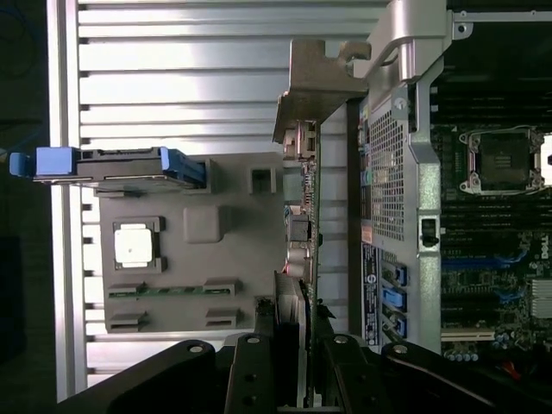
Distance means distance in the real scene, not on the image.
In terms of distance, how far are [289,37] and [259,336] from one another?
386mm

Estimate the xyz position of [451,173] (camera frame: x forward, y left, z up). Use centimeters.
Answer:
(38.8, -20.2, 4.3)

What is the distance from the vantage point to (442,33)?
23.6cm

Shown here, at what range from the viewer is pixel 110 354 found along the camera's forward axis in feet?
1.349

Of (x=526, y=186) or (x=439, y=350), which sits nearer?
(x=439, y=350)

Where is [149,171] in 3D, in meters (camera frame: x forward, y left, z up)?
(0.251, 0.093, 0.029)

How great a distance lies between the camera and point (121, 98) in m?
0.405

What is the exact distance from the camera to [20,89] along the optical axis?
1.240m

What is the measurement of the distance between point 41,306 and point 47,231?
0.917 feet

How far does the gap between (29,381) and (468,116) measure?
160.4 cm

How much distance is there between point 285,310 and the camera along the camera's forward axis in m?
0.132

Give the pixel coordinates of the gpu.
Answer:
(304, 216)

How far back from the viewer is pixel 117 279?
398 millimetres

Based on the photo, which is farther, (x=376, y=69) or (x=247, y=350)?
(x=376, y=69)

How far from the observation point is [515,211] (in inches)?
15.25

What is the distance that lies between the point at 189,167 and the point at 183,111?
0.447 ft

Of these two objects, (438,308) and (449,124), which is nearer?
(438,308)

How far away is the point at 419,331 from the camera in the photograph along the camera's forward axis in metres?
0.241
